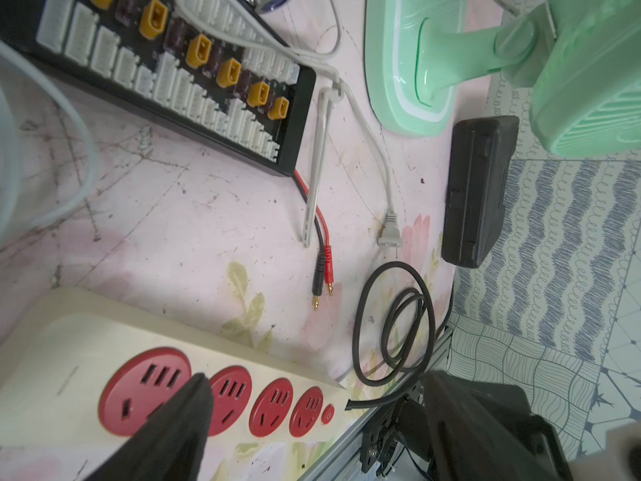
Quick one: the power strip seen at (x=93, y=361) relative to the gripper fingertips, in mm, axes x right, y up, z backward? (-89, 4, -10)
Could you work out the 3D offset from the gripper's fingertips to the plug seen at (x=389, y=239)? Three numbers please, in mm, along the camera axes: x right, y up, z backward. (80, 45, -211)
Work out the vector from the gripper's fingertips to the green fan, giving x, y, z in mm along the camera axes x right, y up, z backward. (160, 139, -52)
